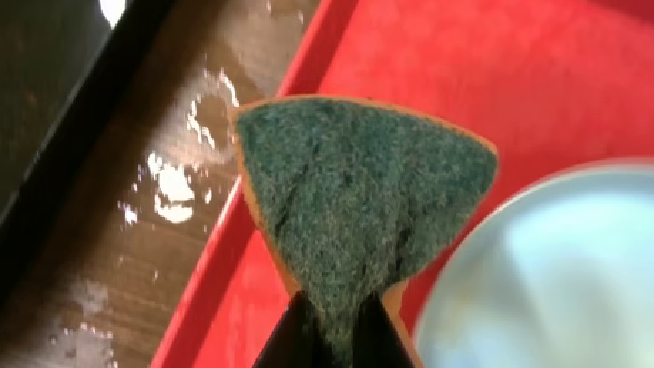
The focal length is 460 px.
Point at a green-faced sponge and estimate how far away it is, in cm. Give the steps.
Location: (368, 177)
Endpoints: (277, 262), (485, 193)
Size in pixels = sqrt((485 - 277)^2 + (262 - 193)^2) = 219 px
True size: about 4.5 cm
Distance = focal length * true size / size in pixels = 460 * 4.5 / 219 = 9.5 cm
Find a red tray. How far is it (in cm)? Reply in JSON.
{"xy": [485, 26], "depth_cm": 22.2}
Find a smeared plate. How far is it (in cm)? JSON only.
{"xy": [611, 300], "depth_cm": 19.9}
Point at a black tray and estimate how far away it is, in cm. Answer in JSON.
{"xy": [10, 64], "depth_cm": 21.2}
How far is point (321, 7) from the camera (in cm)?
20.7
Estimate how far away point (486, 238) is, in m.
0.20
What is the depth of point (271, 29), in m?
0.22
